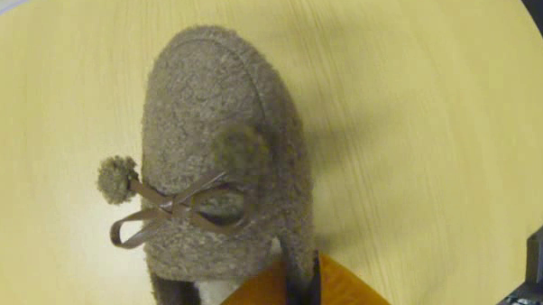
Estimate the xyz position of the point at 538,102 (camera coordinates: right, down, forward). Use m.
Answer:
(0.357, -0.079, 0.275)

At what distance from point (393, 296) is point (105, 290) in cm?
22.1

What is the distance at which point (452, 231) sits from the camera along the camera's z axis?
0.22 meters

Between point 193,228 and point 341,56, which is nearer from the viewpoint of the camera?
point 193,228

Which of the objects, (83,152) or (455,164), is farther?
(455,164)

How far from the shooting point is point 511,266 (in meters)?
0.23

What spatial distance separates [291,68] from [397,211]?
0.15m

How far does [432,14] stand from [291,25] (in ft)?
0.55

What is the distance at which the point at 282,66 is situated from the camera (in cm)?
21.0

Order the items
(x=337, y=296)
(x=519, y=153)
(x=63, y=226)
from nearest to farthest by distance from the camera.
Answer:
(x=337, y=296), (x=63, y=226), (x=519, y=153)

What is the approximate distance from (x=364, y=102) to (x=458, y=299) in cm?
23.6

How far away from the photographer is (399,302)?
0.20 metres

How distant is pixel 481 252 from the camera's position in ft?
0.73

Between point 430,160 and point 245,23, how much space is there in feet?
0.65

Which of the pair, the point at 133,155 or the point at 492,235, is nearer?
the point at 133,155

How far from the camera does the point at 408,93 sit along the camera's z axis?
8.93 inches

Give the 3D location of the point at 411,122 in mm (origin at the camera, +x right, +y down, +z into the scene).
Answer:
(115, -29, 223)

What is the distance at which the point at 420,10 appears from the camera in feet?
0.81

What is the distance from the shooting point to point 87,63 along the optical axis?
18.4cm

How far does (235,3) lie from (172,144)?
0.545ft

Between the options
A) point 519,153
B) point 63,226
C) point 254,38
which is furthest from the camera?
point 519,153

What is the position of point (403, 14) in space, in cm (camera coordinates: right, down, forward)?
(12.6, -15.7, 24.2)

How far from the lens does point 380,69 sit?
22.5 cm
